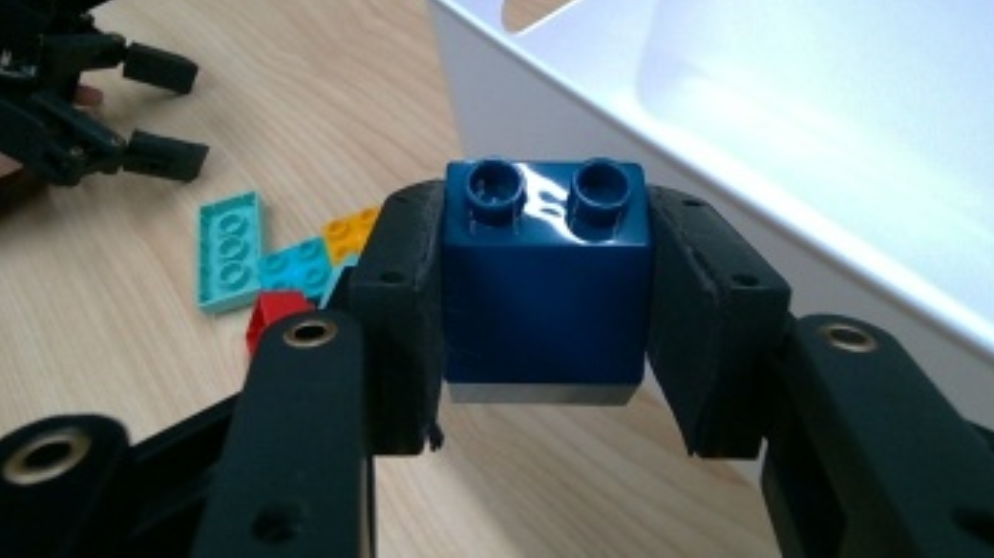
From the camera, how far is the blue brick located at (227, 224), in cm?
I'd estimate 32.2 centimeters.
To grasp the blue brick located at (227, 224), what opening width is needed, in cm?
Just about 3.3 centimeters.
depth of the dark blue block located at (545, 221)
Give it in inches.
It's roughly 3.8 inches from the lens.
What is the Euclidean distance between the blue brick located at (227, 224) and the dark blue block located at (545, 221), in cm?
Close to 26.9 centimeters.
